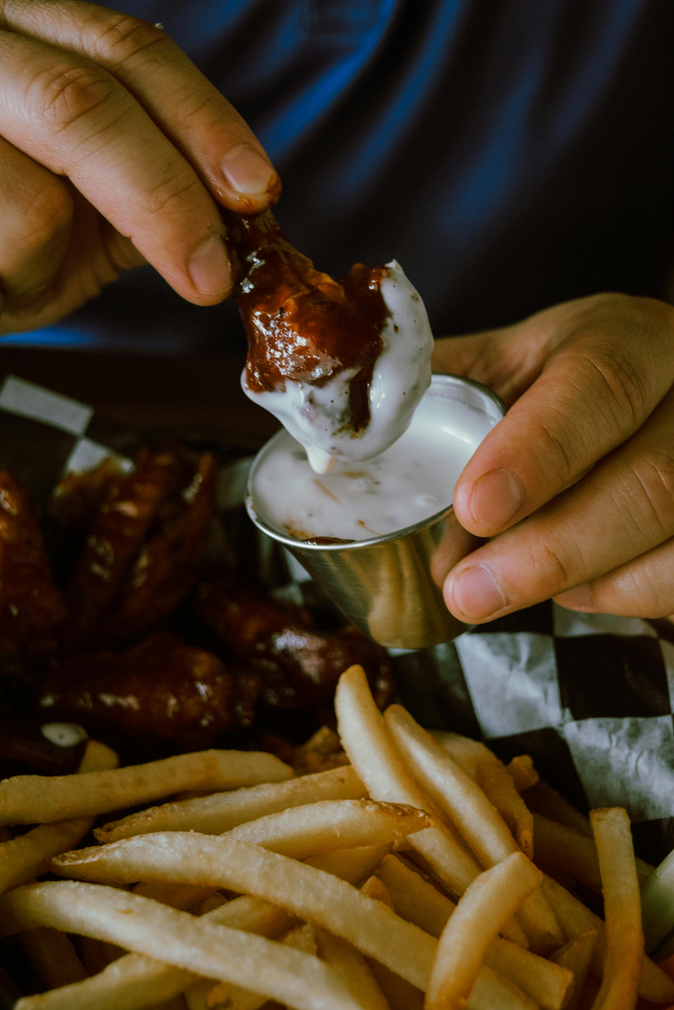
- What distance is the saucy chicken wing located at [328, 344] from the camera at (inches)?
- 8.4 inches.
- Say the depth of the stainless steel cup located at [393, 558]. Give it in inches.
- 8.9 inches.
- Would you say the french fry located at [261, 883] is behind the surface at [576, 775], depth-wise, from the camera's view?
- No.
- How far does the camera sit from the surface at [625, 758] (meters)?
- 0.257 meters.
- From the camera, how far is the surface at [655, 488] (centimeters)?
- 23.3 centimeters.
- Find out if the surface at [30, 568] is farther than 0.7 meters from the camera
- No.
